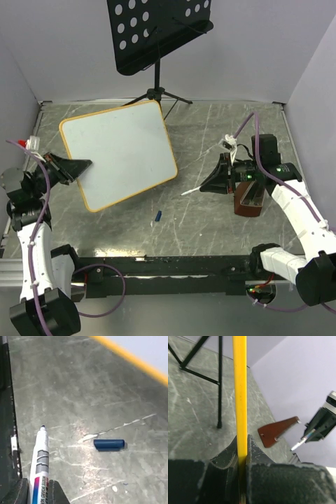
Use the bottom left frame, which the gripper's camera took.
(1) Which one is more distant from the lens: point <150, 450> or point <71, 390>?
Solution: point <71, 390>
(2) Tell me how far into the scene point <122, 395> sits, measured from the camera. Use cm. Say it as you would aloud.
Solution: forty-three centimetres
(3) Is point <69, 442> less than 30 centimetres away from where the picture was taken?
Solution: nope
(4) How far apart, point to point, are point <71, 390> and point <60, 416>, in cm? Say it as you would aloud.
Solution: five centimetres
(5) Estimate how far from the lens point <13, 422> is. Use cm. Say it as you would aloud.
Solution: forty-eight centimetres
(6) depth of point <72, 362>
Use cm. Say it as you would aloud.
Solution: fifty centimetres
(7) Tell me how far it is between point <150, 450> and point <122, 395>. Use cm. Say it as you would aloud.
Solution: ten centimetres
